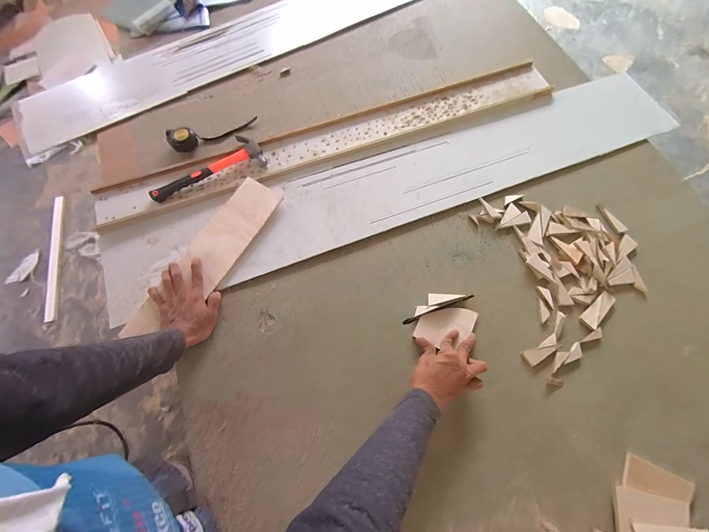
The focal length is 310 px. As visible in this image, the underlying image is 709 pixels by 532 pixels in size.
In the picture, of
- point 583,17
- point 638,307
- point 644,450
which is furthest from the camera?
point 583,17

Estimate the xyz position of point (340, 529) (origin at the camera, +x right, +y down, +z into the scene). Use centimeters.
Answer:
(-1.4, 26.3, 31.4)

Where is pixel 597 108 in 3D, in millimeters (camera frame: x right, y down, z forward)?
(623, -405, 798)

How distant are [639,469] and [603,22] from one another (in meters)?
2.56

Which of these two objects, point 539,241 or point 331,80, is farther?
point 331,80

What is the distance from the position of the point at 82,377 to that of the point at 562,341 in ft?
2.51

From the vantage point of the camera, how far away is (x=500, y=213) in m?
0.71

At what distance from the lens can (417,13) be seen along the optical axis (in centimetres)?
93.7

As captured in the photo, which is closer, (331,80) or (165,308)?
(165,308)

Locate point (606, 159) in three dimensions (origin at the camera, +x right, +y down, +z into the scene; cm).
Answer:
(60.8, -25.7, 75.1)

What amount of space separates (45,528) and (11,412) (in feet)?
0.50

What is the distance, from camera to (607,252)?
66.2cm

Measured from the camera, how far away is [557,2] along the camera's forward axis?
198.8 centimetres

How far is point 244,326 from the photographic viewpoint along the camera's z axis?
0.62 meters

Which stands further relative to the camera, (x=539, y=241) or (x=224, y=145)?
(x=224, y=145)

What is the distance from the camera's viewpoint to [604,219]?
698 millimetres

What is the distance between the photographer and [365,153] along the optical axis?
2.484 feet

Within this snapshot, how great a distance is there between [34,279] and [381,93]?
1.72 metres

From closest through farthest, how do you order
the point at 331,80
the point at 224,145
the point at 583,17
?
the point at 224,145, the point at 331,80, the point at 583,17

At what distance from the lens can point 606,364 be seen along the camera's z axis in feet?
1.93

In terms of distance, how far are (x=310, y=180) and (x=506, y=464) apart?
0.68 m

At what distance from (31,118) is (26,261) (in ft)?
3.16

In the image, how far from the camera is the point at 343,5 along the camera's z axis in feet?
3.05
